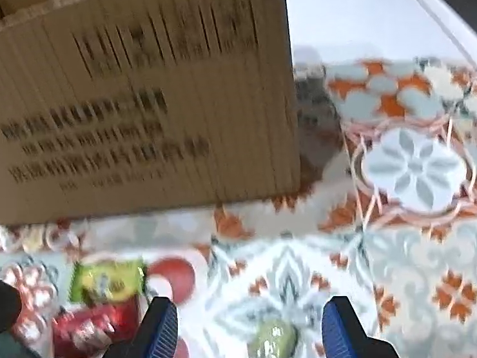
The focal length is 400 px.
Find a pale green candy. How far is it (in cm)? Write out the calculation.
Pixel: (270, 348)
Edges: (255, 336), (292, 354)
Apparent size = sqrt((292 - 255)^2 + (354 - 336)^2) = 41 px
Physical size ≈ 2.1 cm
Distance from the camera = focal length * physical size / apparent size = 400 * 2.1 / 41 = 20.5 cm
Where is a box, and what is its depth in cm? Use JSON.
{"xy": [120, 77], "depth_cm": 17.8}
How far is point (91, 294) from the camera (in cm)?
21.5
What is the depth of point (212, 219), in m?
0.254
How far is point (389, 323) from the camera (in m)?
0.192
